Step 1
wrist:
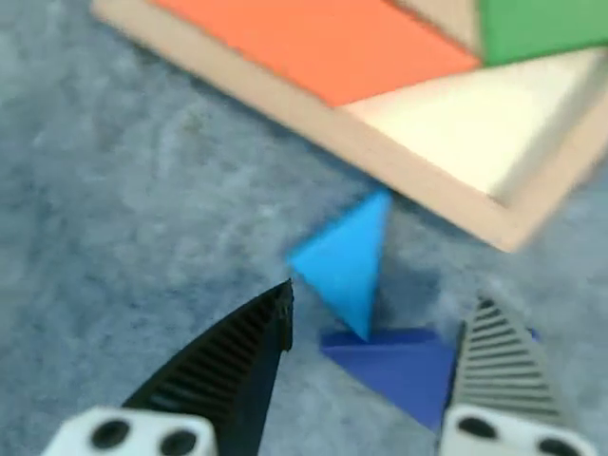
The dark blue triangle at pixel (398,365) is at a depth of 138 mm.
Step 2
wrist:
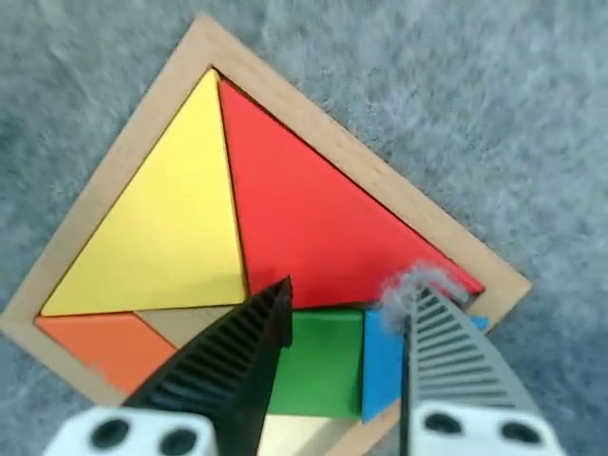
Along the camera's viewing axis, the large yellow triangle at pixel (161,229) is 132 mm out.
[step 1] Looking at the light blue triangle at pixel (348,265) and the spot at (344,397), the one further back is the spot at (344,397).
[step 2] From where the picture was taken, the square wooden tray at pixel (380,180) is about 123 mm away.
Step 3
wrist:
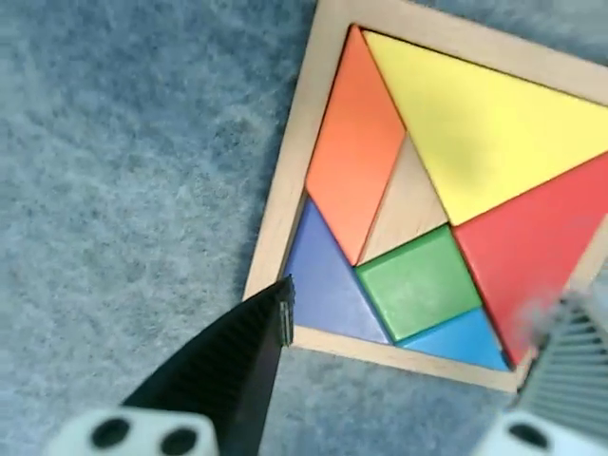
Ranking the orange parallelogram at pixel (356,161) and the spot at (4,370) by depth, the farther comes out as the spot at (4,370).
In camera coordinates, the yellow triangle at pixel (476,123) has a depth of 134 mm.
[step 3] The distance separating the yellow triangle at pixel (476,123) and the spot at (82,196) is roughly 132 mm.
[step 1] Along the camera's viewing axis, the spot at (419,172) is 117 mm out.
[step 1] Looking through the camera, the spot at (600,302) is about 132 mm away.
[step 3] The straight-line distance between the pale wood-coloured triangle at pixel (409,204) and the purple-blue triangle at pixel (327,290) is 42 mm.
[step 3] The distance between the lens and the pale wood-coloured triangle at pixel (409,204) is 143 mm.
